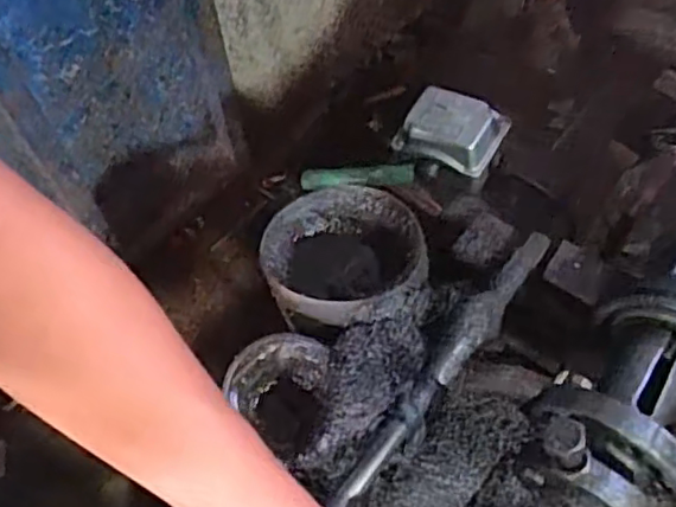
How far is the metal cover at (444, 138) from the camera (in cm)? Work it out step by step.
Edge pixels: (406, 115), (498, 147)
True size ≈ 8.5 cm
Size in pixels = √((498 − 406)² + (147 − 115)²) = 97 px
Focal length ≈ 730 px
Distance = focal length × true size / size in pixels = 730 × 8.5 / 97 = 64.0 cm
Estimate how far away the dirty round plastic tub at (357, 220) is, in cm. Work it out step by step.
Edge pixels: (259, 260), (429, 260)
True size ≈ 13.1 cm
Size in pixels = 429 − 259 = 170 px
Distance = focal length × true size / size in pixels = 730 × 13.1 / 170 = 56.3 cm
